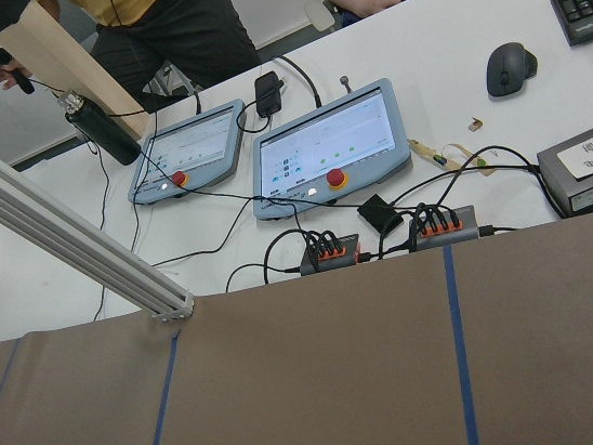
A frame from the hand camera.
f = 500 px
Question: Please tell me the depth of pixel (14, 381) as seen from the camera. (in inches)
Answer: About 33.8in.

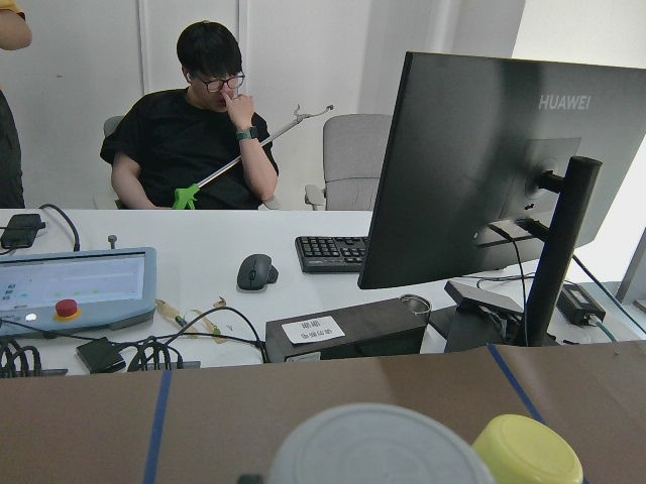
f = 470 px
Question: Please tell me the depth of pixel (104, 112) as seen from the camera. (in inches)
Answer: About 84.7in.

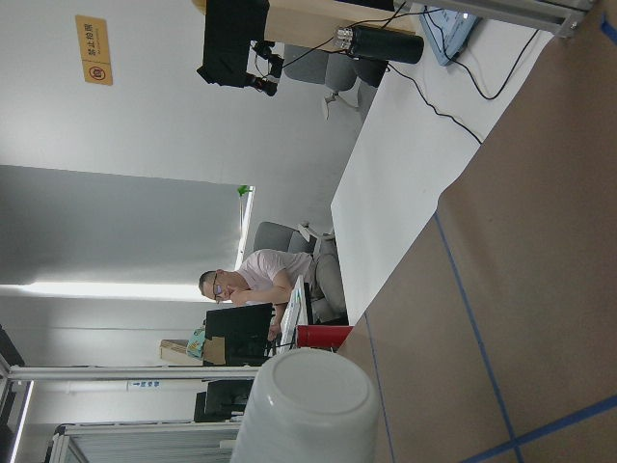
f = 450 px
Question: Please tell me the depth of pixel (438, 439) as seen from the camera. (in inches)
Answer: About 30.3in.

